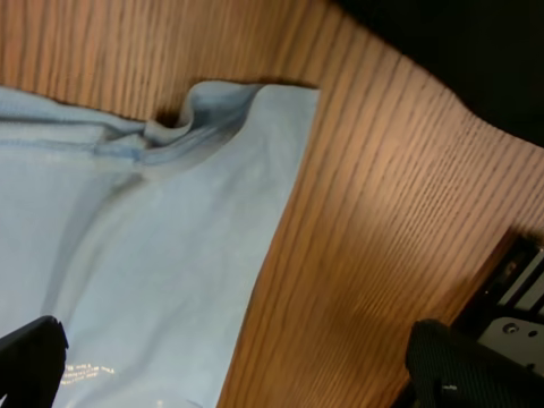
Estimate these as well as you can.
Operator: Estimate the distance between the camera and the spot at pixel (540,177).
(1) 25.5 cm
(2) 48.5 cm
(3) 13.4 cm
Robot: 1
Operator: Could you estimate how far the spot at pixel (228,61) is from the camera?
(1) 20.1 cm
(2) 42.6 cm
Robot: 1
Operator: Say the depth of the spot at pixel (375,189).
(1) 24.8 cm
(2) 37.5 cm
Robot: 1
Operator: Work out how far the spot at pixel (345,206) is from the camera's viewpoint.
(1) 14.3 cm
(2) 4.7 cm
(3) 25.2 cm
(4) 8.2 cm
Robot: 3
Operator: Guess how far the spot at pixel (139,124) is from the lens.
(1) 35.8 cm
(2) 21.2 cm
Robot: 2
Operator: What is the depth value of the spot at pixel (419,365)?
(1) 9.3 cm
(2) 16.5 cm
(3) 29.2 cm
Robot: 1
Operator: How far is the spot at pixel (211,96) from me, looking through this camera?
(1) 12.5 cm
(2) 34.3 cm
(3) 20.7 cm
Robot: 3
